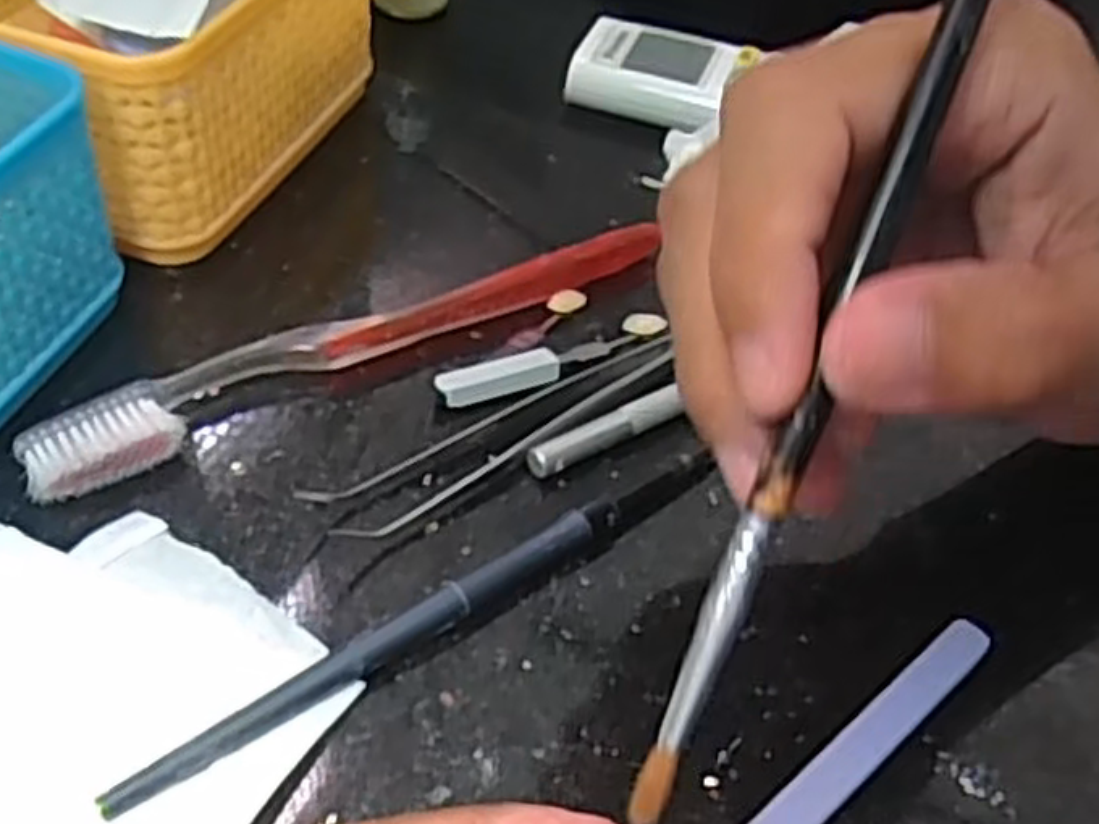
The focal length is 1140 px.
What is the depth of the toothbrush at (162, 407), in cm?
30.0
